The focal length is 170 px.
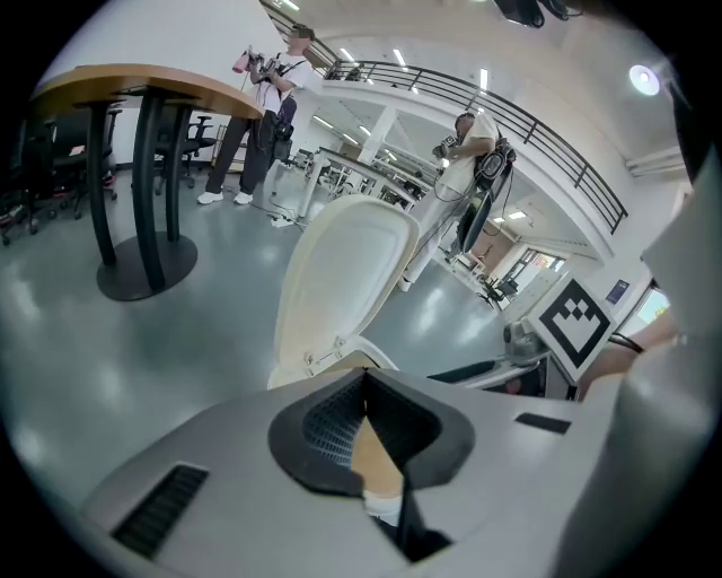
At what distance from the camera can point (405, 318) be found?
120.7cm

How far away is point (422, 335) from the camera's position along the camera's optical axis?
1.147m

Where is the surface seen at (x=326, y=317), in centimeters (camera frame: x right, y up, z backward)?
(-4.4, -3.9, -21.3)

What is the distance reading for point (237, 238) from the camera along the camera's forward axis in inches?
36.88

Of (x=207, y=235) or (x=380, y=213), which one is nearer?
(x=380, y=213)

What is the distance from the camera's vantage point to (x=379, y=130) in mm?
2600

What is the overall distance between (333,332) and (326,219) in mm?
194

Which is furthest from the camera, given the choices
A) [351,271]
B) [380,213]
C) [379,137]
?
[379,137]

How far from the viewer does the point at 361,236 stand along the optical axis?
6.08 inches

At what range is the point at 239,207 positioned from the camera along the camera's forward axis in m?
1.242

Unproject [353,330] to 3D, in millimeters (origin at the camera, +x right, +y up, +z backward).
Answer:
(-13, -78, -302)

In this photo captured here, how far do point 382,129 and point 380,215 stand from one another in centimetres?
387.4

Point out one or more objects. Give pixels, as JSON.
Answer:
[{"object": "round wood-topped table", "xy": [147, 81]}]

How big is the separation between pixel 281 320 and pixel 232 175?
111.98 inches

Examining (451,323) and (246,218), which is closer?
(246,218)

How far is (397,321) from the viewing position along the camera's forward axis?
3.733 feet

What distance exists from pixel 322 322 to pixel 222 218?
1383mm

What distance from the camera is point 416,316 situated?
1.304 metres
